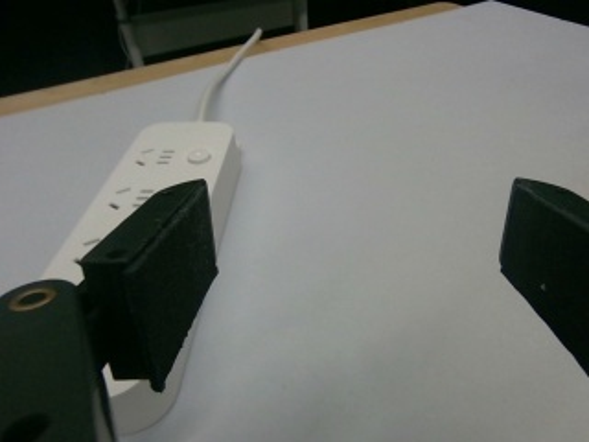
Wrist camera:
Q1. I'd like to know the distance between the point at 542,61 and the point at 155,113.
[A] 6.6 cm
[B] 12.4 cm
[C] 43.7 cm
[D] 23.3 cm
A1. C

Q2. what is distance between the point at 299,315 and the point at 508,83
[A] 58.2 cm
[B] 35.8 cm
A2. B

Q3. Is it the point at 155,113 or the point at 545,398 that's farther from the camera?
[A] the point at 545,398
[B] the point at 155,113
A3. B

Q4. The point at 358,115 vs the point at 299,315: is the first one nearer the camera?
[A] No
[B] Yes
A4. A

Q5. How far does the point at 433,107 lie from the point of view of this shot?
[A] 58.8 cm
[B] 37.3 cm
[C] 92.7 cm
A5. B

